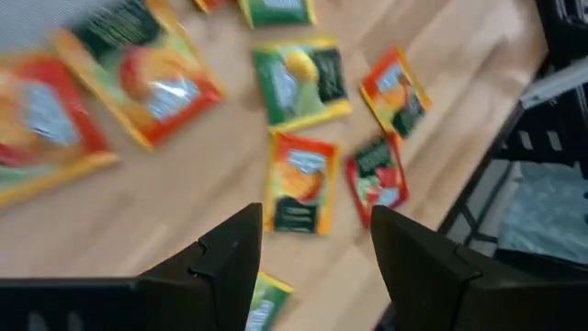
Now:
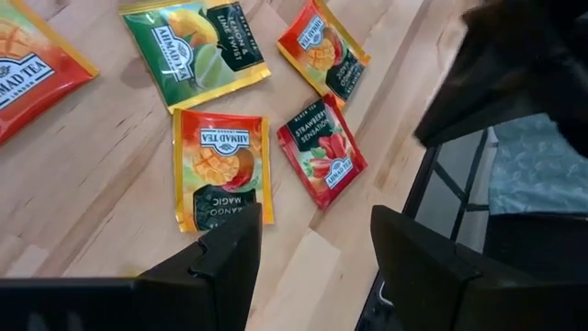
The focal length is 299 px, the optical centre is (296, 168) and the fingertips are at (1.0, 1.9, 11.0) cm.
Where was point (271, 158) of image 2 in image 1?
[337, 181]
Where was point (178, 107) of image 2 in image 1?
[277, 129]
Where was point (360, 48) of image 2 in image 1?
[424, 92]
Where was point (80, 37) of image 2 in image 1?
[218, 66]
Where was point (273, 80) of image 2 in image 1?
[351, 114]
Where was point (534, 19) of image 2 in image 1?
out of view
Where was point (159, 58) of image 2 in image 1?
[271, 89]
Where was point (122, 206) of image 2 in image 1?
[223, 203]
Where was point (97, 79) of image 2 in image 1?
[224, 100]
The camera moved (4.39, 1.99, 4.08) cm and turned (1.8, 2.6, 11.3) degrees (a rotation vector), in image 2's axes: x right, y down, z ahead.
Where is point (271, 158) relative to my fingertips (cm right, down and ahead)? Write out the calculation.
Match in image 1: (337, 181)
Lens distortion: small
With the camera's turn undone = (337, 181) rotated by (-1.8, -2.6, -11.3) degrees = (326, 183)
Parallax in x = 326 − 271 = 55 px
Pixels from centre = 326 − 296 = 30 px
Depth = (focal length × move right − pixels from centre × move ahead) / parallax = (299 × 4.39 − 30 × 4.08) / 55 = (1312.61 − 122.4) / 55 = 1190.21 / 55 = 21.6 cm
Right of the camera = (x − centre x) × depth / focal length = (271 − 296) × 21.6 / 299 = -1.8 cm
Down from the camera = (y − centre y) × depth / focal length = (158 − 168) × 21.6 / 299 = -0.7 cm
From the fingertips = (right, down, depth) − fingertips = (-1.8, -0.7, 21.6) − (1.0, 1.9, 11.0) = (-2.8, -2.6, 10.6) cm
Between the fingers? no
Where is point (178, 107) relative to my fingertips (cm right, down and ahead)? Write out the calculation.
Match in image 1: (277, 129)
Lens distortion: small
With the camera's turn undone = (277, 129) rotated by (-1.8, -2.6, -11.3) degrees = (257, 144)
Parallax in x = 257 − 178 = 79 px
Pixels from centre = 257 − 296 = -39 px
Depth = (focal length × move right − pixels from centre × move ahead) / parallax = (299 × 4.39 − (-39) × 4.08) / 79 = (1312.61 − (-159.12)) / 79 = 1471.73 / 79 = 18.6 cm
Right of the camera = (x − centre x) × depth / focal length = (178 − 296) × 18.6 / 299 = -7.3 cm
Down from the camera = (y − centre y) × depth / focal length = (107 − 168) × 18.6 / 299 = -3.8 cm
From the fingertips = (right, down, depth) − fingertips = (-7.3, -3.8, 18.6) − (1.0, 1.9, 11.0) = (-8.3, -5.7, 7.6) cm
Between the fingers? no
